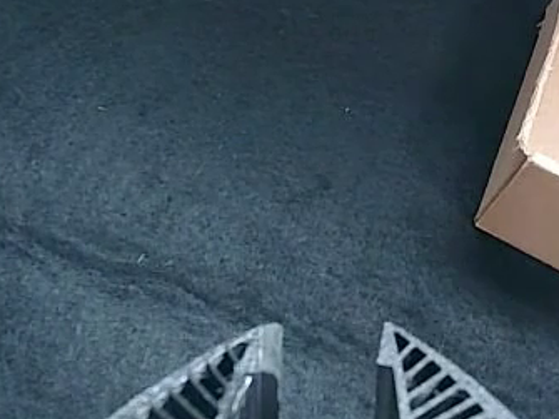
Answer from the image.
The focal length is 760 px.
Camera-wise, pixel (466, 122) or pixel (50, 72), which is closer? Pixel (50, 72).
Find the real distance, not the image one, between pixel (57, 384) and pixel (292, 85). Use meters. 0.126 meters.
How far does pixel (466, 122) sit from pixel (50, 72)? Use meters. 0.140 meters.
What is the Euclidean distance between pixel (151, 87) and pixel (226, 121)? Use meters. 0.025 meters.
